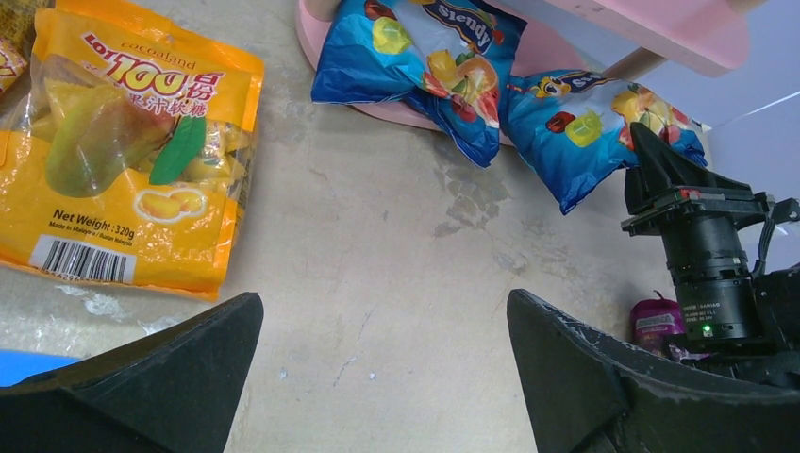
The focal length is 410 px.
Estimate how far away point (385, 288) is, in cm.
35.0
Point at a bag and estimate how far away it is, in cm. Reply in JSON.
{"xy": [424, 52], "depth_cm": 34.7}
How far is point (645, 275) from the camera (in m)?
0.542
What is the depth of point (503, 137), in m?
0.453
